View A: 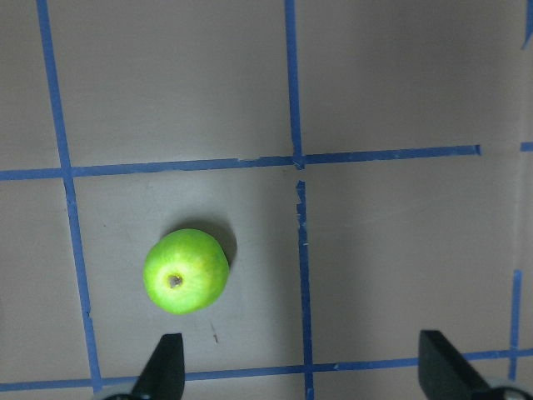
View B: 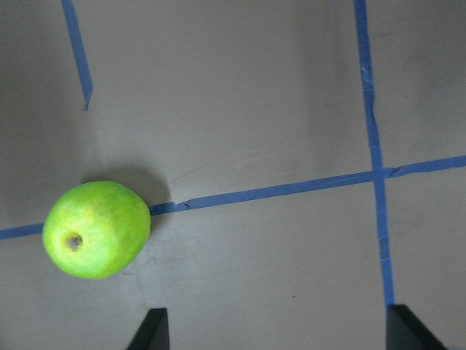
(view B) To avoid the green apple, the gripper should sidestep right.
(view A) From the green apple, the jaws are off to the right as seen in the photo.
